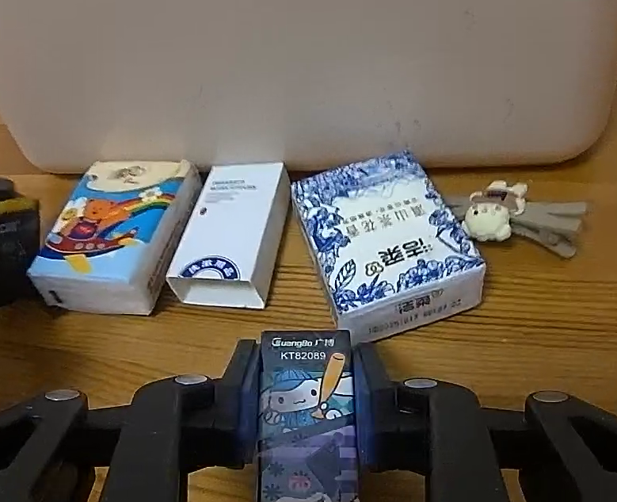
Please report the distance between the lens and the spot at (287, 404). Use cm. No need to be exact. Looks like 12 centimeters.
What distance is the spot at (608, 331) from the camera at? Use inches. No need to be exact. Roughly 7 inches from the viewpoint.
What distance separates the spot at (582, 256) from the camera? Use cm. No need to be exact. Somewhere near 20 centimeters.
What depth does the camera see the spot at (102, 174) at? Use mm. About 235 millimeters from the camera.
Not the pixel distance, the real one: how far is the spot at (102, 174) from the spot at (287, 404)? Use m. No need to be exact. Roughly 0.15 meters.
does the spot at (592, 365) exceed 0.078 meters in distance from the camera yes
